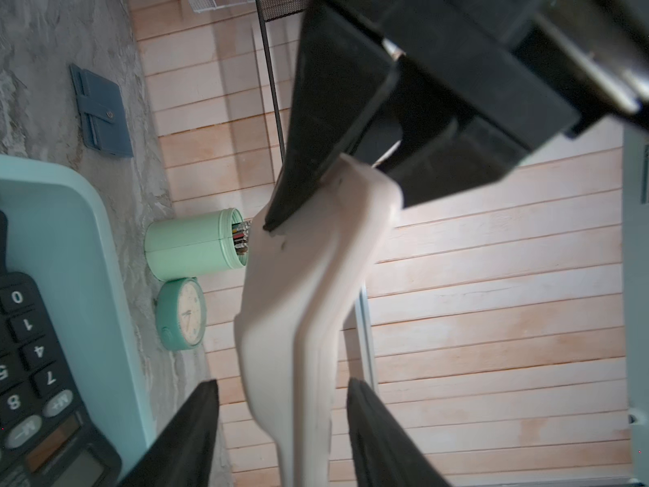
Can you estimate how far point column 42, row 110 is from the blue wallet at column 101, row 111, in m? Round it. 0.08 metres
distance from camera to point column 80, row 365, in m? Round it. 0.16 metres
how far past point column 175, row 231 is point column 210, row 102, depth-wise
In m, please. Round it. 0.14 metres
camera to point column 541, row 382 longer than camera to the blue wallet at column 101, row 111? yes
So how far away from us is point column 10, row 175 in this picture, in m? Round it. 0.11 metres
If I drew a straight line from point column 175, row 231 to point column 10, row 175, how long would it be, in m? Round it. 0.34 metres
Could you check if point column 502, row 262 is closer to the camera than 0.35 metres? no
